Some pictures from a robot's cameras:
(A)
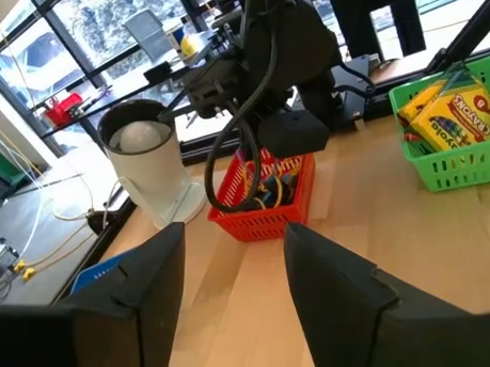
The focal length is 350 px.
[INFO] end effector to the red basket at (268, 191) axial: 285 mm
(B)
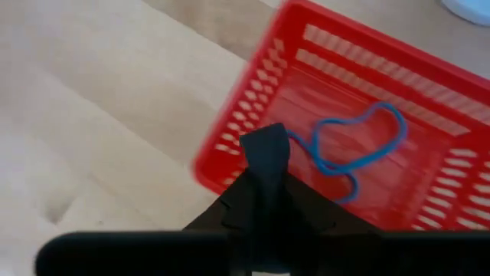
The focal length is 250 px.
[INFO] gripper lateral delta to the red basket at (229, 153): left 20 mm
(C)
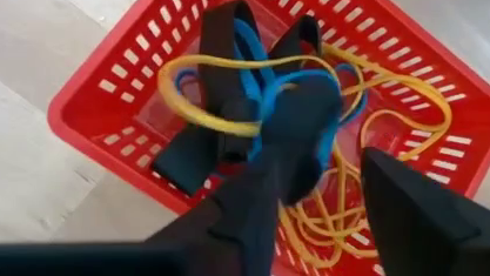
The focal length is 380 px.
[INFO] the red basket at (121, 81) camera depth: 150 mm
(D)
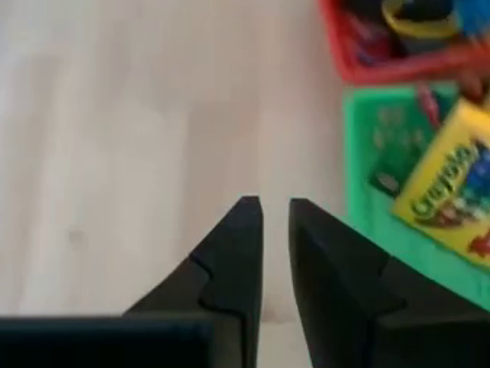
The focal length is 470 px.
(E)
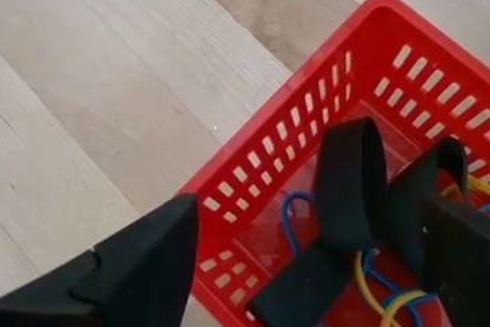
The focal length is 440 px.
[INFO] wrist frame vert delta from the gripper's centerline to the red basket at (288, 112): up 12 mm
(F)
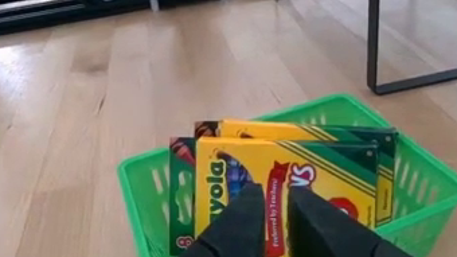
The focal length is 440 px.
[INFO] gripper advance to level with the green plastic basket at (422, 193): 104 mm
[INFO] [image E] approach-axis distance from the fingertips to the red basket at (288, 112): 45 mm
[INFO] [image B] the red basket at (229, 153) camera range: 153 mm
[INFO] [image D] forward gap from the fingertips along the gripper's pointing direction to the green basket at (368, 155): 126 mm
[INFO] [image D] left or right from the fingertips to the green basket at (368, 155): right
